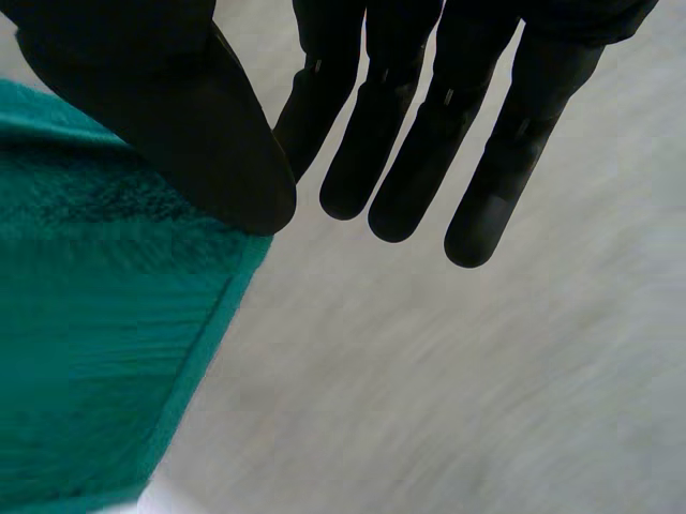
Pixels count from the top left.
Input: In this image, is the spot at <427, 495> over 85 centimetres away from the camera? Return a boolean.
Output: False
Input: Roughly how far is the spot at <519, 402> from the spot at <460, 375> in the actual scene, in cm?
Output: 9.7 centimetres
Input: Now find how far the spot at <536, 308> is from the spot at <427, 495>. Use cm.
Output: 29.9 centimetres
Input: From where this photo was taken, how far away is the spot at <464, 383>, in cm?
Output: 58.1 centimetres
